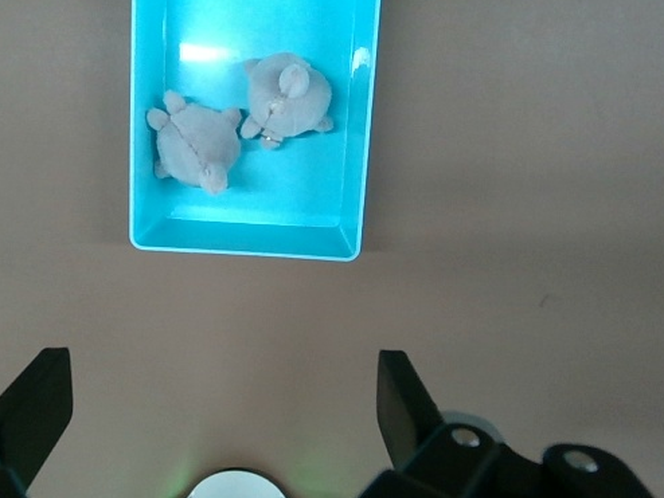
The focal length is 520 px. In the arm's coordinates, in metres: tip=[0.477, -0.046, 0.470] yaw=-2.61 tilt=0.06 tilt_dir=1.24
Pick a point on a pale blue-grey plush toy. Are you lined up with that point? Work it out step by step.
Pale blue-grey plush toy: at (196, 137)
Going straight down, the gripper lands at: (266, 185)
Gap right in the picture ≈ -0.072 m
Gap up in the picture ≈ 0.063 m
Picture right, in the arm's axes = (cos(yaw), sin(yaw)) = (cos(-2.61), sin(-2.61)) = (-0.862, -0.507)
Picture up, in the arm's axes = (-sin(yaw), cos(yaw)) = (0.507, -0.862)
Move = gap right * picture right + gap up * picture up = -0.072 * (-0.862, -0.507) + 0.063 * (0.507, -0.862) = (0.094, -0.018) m
New position = tip + move = (0.477, -0.046) + (0.094, -0.018) = (0.571, -0.064) m
Distance to move = sqrt(0.094^2 + (-0.018)^2) = 0.096 m
Lined up (within 0.02 m)? 0.096 >= 0.02, so no
